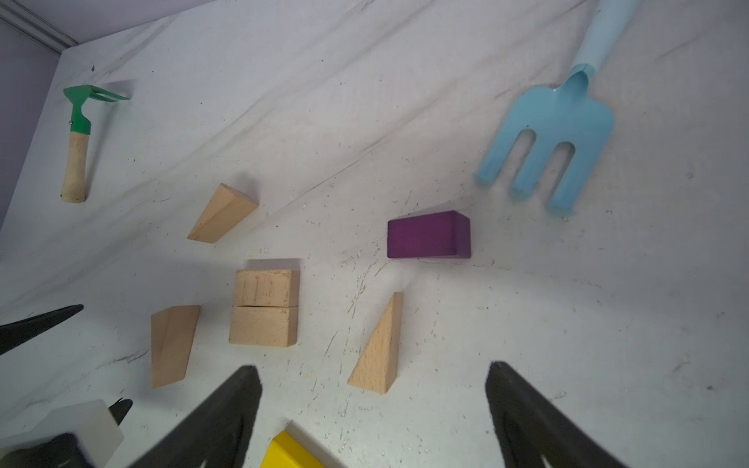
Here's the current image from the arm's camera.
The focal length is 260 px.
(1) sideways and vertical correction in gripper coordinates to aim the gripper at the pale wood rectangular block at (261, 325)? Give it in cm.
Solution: 9.4 cm to the left, 8.0 cm down
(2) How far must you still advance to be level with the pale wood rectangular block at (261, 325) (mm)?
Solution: 103 mm
